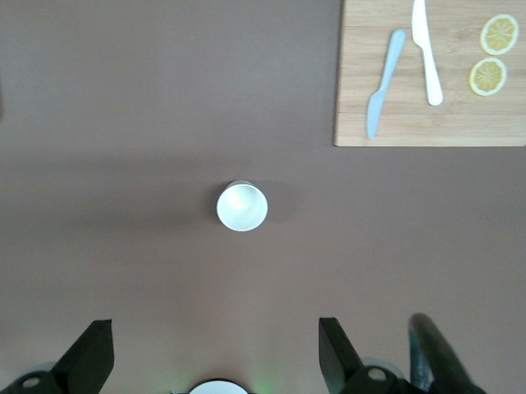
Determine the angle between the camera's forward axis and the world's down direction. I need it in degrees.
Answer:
~16°
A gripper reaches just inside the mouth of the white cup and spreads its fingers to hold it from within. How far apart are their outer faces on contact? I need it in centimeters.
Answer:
~6.8 cm
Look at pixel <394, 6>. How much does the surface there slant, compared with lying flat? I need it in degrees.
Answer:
~1°
